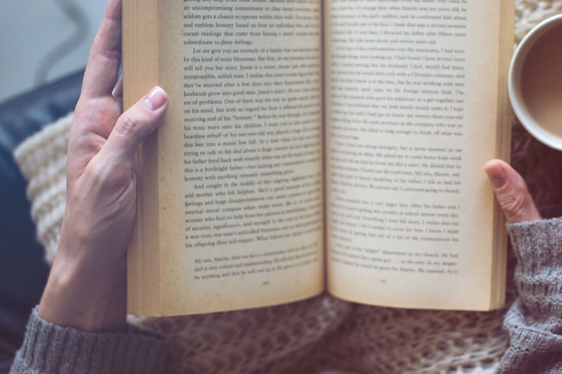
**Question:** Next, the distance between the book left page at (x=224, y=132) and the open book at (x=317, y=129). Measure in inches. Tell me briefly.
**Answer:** Estimated: 2.3 inches.

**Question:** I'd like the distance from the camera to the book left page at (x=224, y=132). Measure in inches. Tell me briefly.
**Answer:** Depth: 17.8 inches.

